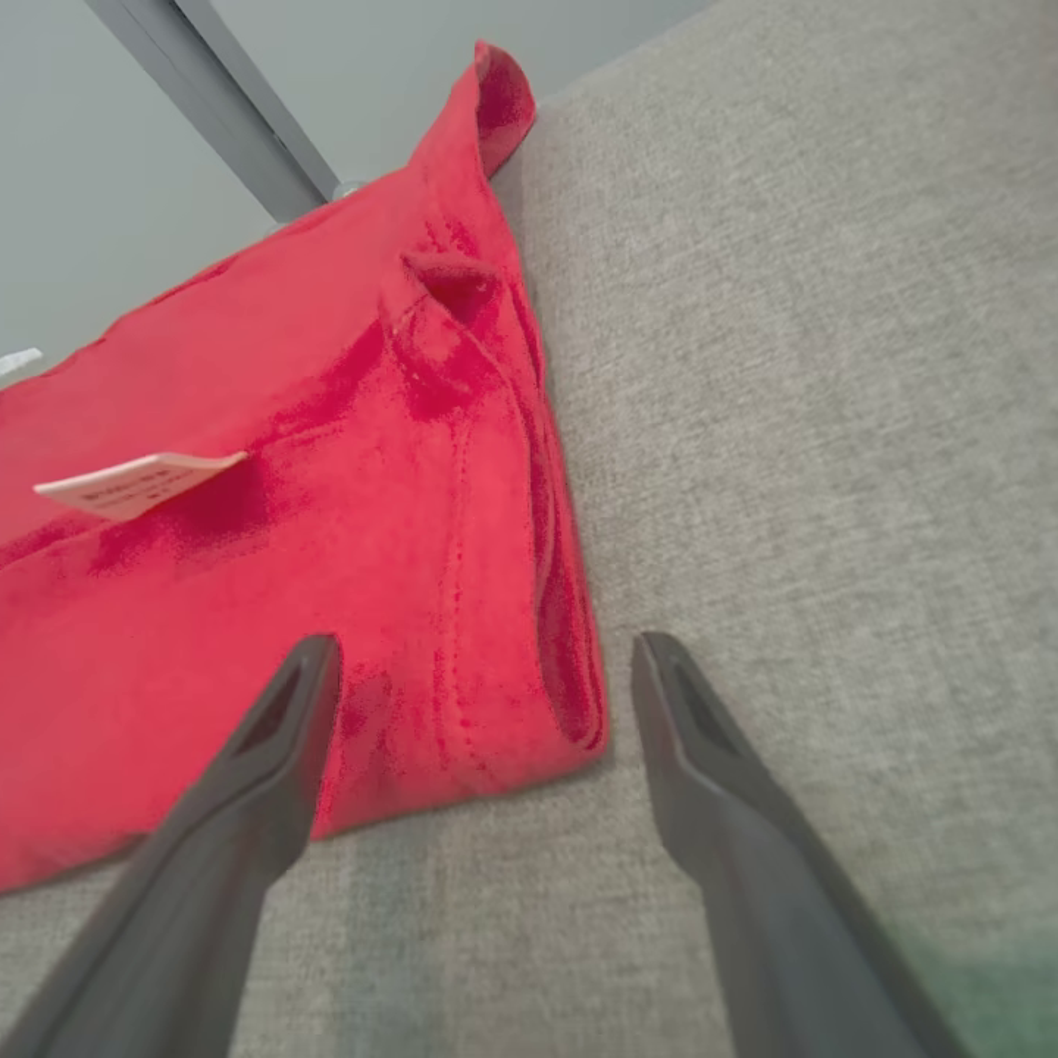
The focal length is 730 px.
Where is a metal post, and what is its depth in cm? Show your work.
Position in the image: (212, 102)
Edges: (186, 118), (252, 61)
Span in the image = √((252 − 186)² + (118 − 61)²) = 87 px
Physical span ≈ 6.3 cm
Distance = focal length × physical span ÷ span in the image = 730 × 6.3 ÷ 87 = 52.9 cm
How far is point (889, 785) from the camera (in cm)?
7.8
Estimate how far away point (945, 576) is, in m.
0.086
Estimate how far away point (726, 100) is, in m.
0.162
